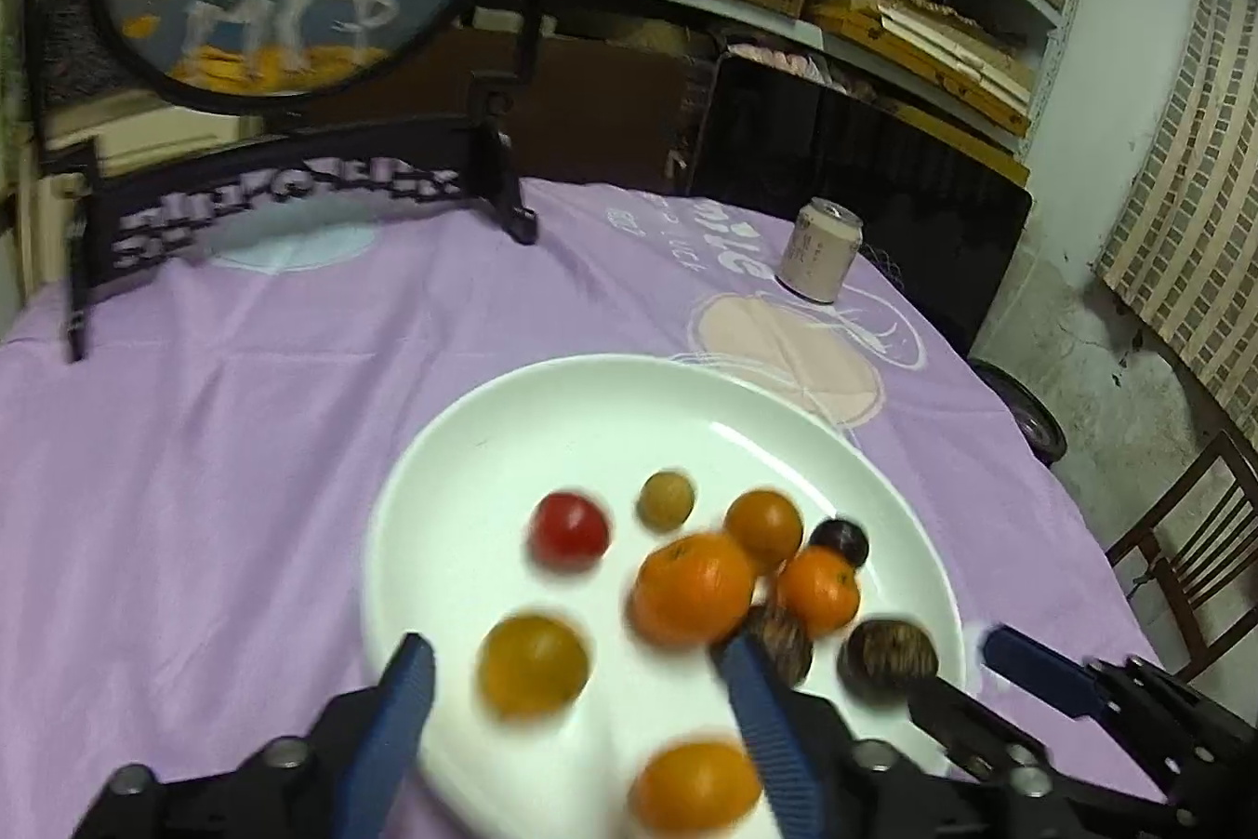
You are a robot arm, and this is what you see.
With 12 o'clock as straight ahead, which is closer to the direction of the can at x=820, y=250 for a viewer in front of the camera looking back at it: 9 o'clock or 3 o'clock?
=> 9 o'clock
If a tape measure were stretched from the red tomato at x=569, y=529 to the can at x=820, y=250, which way would it unroll in the image, left or right?
=> right
